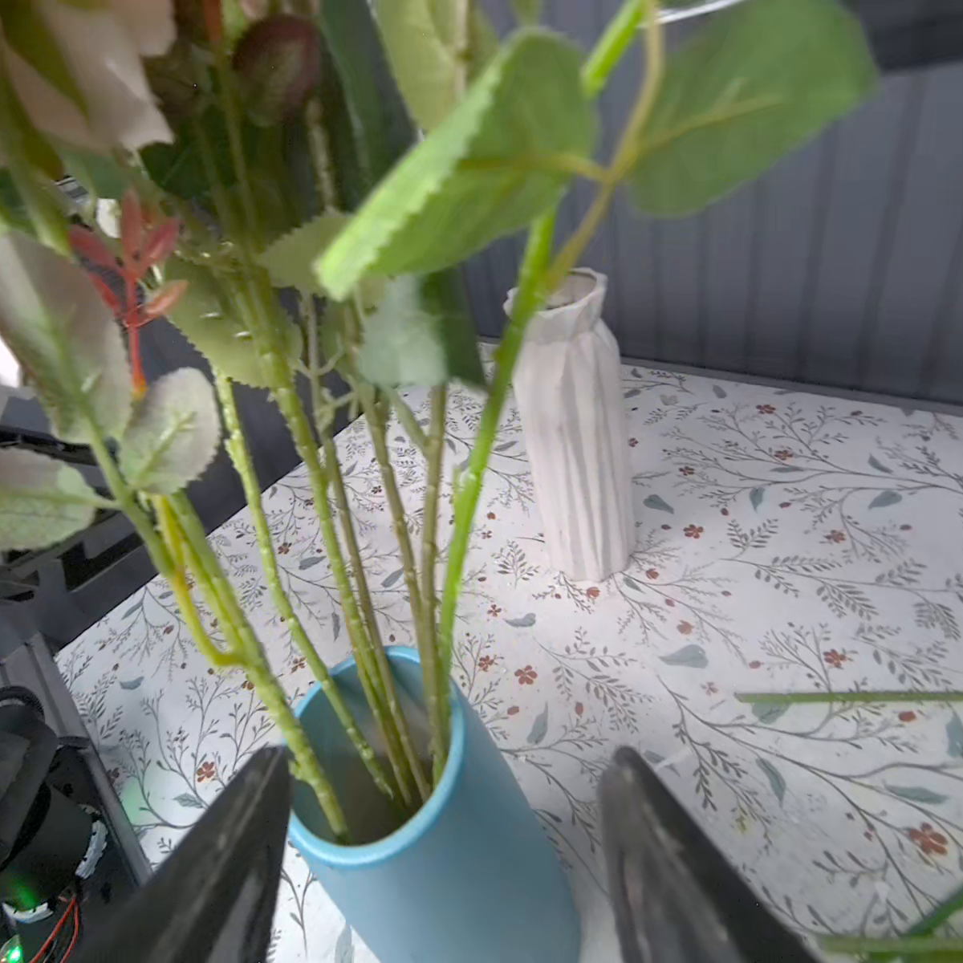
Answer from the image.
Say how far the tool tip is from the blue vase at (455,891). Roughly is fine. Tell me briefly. Roughly 5 inches.
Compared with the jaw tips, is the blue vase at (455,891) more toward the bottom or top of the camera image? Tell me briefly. The blue vase at (455,891) is nearer the bottom of the camera image than the jaw tips.
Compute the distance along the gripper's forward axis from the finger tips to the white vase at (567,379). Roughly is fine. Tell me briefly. Roughly 12 inches ahead of the tips.
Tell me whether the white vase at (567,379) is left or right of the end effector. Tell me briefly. Right!
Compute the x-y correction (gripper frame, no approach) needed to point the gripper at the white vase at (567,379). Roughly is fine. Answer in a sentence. Move the gripper 3 inches right and 1 inch down.
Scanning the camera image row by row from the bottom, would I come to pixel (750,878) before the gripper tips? Yes.
